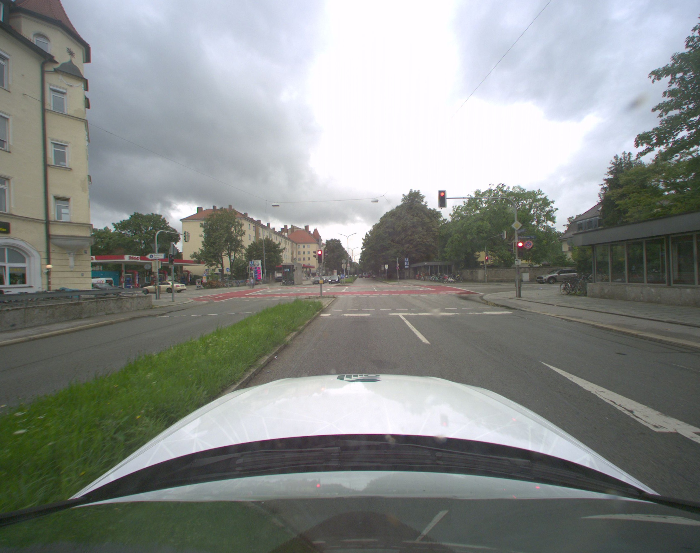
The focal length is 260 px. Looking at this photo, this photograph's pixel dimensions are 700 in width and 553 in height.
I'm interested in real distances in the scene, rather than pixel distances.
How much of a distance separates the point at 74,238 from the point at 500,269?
134ft

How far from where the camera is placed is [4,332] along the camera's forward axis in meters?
8.13

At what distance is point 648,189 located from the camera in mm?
20464

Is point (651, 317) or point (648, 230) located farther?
point (648, 230)

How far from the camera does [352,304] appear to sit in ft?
43.0

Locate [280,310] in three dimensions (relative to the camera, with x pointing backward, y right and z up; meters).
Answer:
(-7.58, -2.16, -1.03)

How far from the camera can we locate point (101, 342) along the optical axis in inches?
268

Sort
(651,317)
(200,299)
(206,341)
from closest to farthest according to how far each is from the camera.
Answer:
(206,341) < (651,317) < (200,299)

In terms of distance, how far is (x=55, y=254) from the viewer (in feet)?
55.5

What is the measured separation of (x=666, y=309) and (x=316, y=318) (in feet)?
37.0

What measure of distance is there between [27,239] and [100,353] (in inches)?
682

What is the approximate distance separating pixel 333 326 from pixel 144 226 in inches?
3064

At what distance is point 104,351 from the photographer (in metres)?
5.84

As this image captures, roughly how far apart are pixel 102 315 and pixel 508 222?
38.1 meters

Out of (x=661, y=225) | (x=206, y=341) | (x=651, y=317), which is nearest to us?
(x=206, y=341)

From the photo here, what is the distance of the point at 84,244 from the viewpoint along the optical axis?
1773 centimetres

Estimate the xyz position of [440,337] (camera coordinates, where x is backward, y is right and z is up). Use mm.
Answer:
(-6103, 1990, -1428)

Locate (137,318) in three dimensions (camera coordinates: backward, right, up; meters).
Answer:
(-11.28, -9.39, -1.84)

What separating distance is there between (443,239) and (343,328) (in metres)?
43.5

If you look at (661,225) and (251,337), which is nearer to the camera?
(251,337)

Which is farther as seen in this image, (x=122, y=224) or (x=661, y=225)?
(x=122, y=224)

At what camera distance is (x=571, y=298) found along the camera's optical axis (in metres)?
12.4

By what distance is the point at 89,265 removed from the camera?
1901 centimetres
